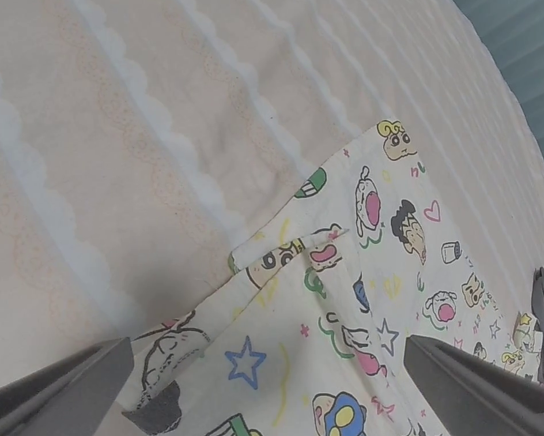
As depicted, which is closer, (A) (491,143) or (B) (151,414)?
(B) (151,414)

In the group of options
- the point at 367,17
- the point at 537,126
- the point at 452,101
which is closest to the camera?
the point at 367,17

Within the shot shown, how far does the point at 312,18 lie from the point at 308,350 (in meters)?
0.31

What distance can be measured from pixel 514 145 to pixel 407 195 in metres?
0.65

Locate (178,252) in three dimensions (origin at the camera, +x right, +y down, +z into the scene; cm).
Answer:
(-4.8, 1.8, 15.2)

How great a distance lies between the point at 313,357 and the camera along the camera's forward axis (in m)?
0.17

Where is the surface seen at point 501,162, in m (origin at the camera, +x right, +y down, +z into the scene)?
(0.477, -0.108, 0.525)

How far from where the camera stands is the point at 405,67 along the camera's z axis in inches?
14.54

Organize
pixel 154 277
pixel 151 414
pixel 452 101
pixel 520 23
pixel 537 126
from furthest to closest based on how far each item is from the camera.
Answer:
1. pixel 537 126
2. pixel 520 23
3. pixel 452 101
4. pixel 154 277
5. pixel 151 414

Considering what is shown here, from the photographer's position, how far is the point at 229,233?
17.1 cm

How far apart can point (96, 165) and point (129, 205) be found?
0.03 m

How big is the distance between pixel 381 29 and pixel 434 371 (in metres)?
0.44

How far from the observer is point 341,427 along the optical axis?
0.16 meters

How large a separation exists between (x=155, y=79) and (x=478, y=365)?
204 millimetres

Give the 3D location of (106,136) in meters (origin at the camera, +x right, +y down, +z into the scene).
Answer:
(-0.088, -0.042, 0.144)

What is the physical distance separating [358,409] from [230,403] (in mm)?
94

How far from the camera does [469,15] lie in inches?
39.35

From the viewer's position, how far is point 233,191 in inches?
7.07

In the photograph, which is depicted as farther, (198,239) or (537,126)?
(537,126)

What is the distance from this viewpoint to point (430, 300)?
26.5cm

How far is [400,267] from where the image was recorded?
248 mm

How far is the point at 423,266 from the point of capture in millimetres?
268

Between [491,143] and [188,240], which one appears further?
[491,143]
